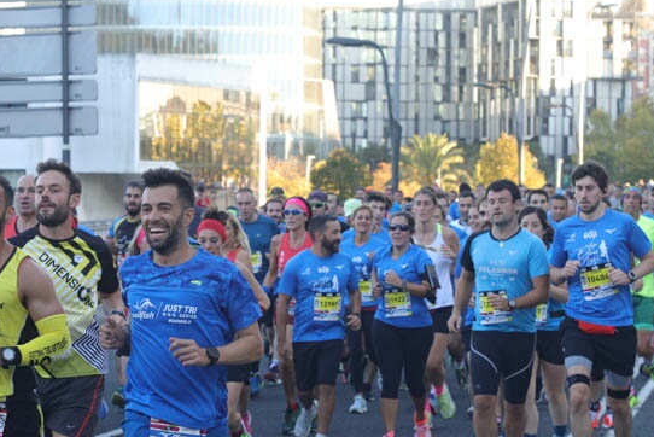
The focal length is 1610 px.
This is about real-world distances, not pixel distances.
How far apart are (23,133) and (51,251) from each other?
36.7ft

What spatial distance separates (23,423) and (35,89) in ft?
41.1

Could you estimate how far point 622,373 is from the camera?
10522mm

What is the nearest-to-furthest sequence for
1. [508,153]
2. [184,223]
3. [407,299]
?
[184,223] → [407,299] → [508,153]

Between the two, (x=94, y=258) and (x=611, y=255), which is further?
(x=611, y=255)

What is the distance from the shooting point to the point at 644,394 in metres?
15.8

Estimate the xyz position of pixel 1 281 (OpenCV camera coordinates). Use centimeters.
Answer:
(-133, 26, 658)

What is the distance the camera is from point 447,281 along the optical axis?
557 inches

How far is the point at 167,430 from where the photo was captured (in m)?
6.37

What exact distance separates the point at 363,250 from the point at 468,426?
1803 millimetres

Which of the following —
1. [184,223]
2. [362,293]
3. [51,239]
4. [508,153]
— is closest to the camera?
[184,223]

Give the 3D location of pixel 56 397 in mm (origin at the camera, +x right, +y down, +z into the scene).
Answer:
(-1258, 832, 7463)

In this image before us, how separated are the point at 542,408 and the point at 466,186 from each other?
827cm

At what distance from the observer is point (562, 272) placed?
10.6m

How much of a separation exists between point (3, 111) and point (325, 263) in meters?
7.75

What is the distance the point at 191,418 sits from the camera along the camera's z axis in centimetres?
641

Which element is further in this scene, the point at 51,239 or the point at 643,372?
the point at 643,372

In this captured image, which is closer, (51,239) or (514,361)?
(51,239)

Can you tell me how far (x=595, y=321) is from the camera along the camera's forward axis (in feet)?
34.5

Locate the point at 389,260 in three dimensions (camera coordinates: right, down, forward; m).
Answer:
(0.48, 0.32, 12.46)

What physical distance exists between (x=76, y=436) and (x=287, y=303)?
487 centimetres

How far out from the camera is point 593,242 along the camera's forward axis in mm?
10752

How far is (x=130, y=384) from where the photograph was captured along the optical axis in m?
6.56
